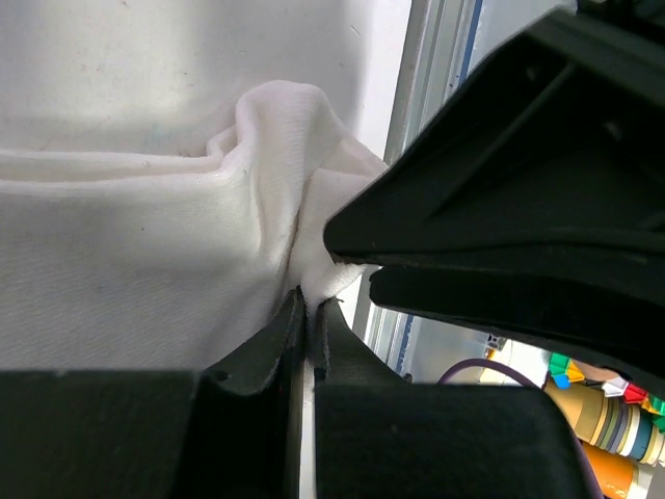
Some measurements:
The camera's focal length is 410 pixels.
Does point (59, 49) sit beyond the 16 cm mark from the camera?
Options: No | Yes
No

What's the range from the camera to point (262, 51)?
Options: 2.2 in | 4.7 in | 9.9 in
4.7 in

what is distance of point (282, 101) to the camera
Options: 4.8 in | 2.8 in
4.8 in

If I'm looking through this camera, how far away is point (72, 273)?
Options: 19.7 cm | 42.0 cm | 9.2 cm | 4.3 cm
9.2 cm

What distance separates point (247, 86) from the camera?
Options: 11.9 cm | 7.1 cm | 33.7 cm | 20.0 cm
11.9 cm

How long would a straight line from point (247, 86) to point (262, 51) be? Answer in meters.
0.012 m

